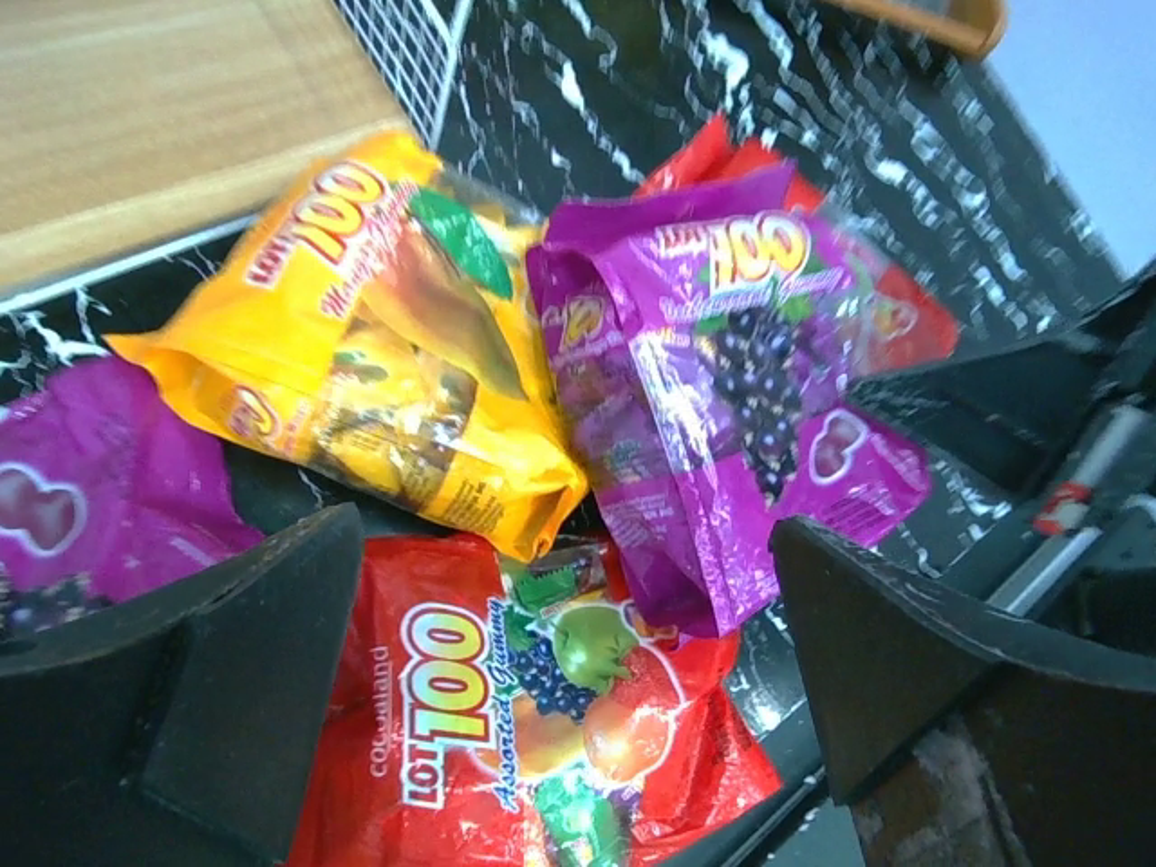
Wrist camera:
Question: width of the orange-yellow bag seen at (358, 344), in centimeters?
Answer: ~14.4 centimeters

